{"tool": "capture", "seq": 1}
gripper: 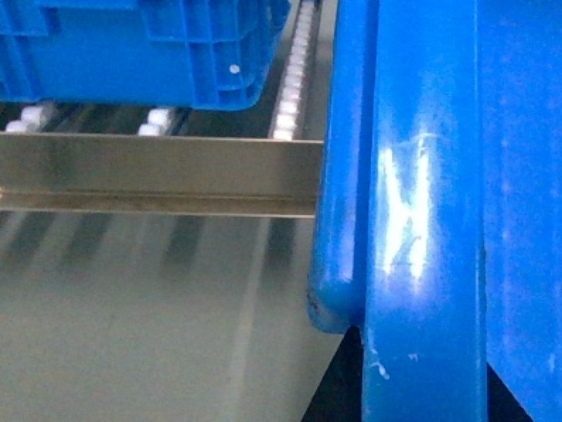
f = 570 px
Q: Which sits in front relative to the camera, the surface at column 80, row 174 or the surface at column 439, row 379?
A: The surface at column 439, row 379 is closer to the camera.
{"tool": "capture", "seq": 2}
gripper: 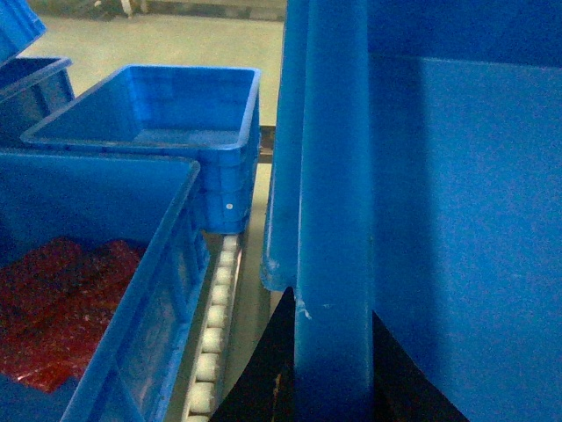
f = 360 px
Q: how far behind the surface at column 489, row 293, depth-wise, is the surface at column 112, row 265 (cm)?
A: I'd say 25.7 centimetres.
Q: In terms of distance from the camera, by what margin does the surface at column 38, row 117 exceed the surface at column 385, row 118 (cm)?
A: Roughly 52.8 centimetres farther from the camera.
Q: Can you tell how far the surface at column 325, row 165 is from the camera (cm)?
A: Roughly 8.2 centimetres from the viewpoint.
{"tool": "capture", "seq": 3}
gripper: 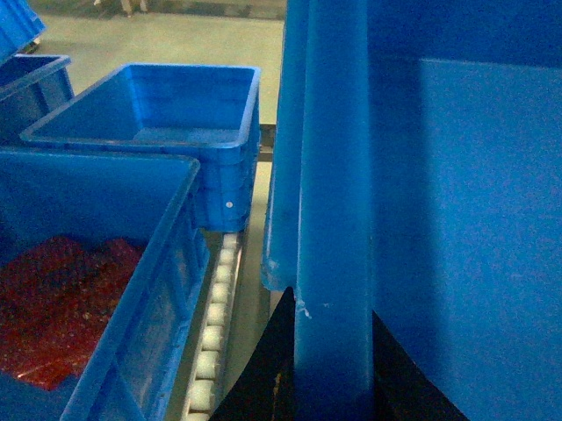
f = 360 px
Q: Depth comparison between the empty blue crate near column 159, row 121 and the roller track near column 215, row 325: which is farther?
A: The empty blue crate, I'd say.
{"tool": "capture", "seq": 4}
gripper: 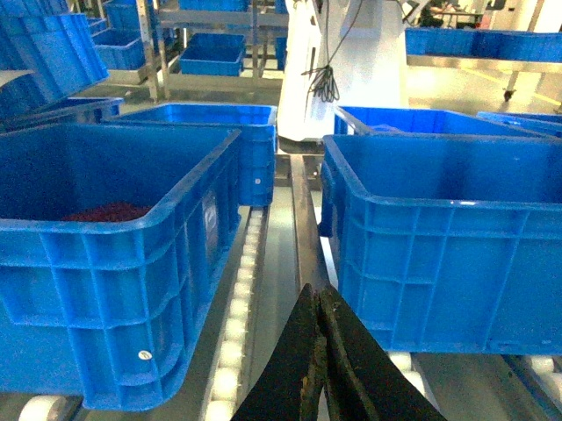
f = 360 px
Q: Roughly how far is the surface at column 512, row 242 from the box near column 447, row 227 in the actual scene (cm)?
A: ~6.1 centimetres
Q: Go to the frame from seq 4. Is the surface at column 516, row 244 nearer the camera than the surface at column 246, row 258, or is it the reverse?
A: Pretty sure it's the surface at column 516, row 244.
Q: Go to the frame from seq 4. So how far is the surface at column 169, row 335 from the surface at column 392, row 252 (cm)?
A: ~20.2 centimetres
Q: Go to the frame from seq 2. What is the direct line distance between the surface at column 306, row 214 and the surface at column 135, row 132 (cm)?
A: 90.2 centimetres or so.
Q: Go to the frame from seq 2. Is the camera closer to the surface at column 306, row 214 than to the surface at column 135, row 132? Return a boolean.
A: true
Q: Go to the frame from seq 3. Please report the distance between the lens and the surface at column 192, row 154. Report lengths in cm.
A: Estimated at 49.9 centimetres.
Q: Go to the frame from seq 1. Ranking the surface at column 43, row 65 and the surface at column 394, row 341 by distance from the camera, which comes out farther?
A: The surface at column 43, row 65 is further.
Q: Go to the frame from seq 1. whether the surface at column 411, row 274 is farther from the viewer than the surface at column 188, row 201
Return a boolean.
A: false
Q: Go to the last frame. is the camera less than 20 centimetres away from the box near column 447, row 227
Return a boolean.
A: false
